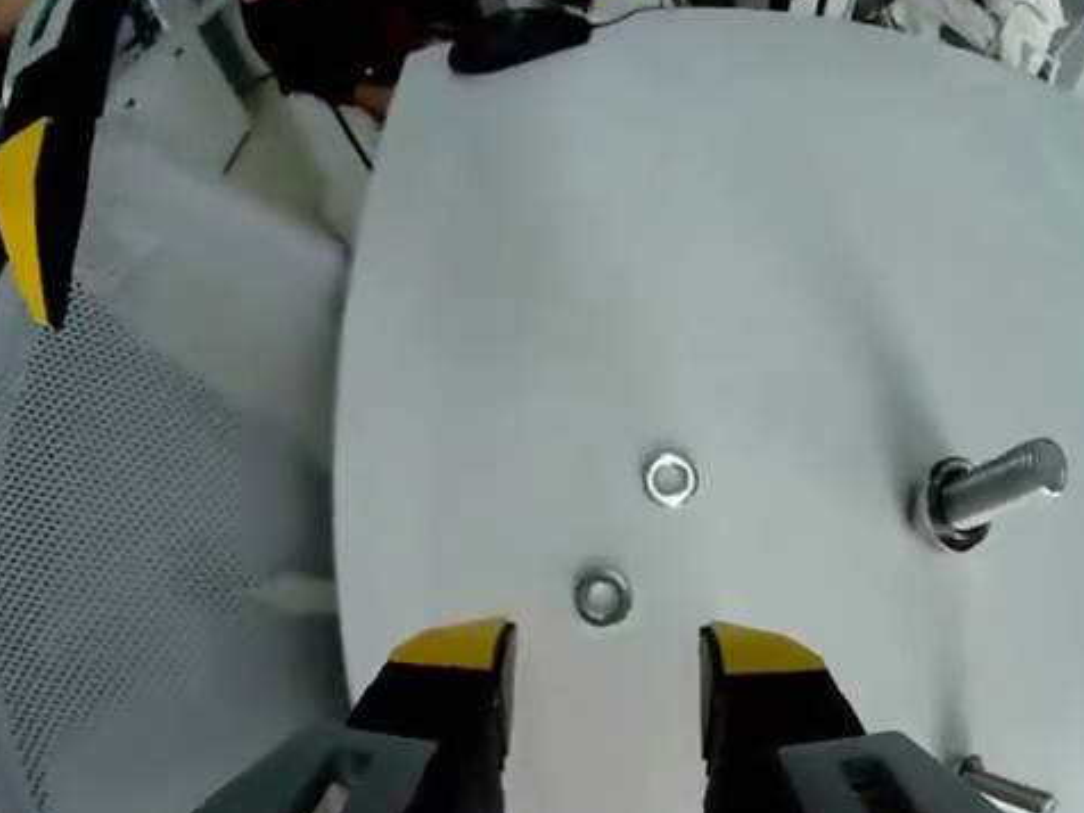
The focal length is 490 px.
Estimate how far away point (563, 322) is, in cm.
19.1
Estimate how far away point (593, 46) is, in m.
0.279
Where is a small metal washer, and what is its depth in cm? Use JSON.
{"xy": [668, 463], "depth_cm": 16.6}
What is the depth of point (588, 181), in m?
0.220
